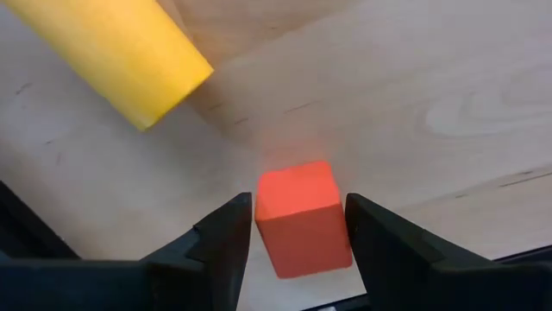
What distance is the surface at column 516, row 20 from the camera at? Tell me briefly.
The camera sees the surface at column 516, row 20 at a depth of 9.1 centimetres.
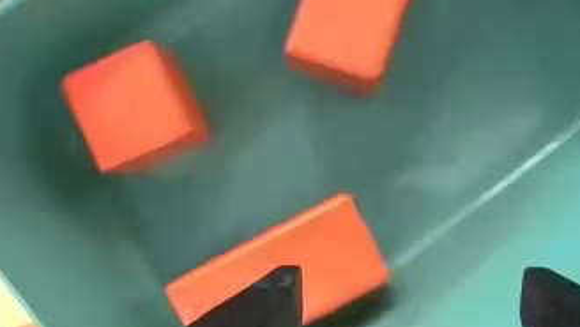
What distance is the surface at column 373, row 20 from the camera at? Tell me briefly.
The camera sees the surface at column 373, row 20 at a depth of 16.7 centimetres.
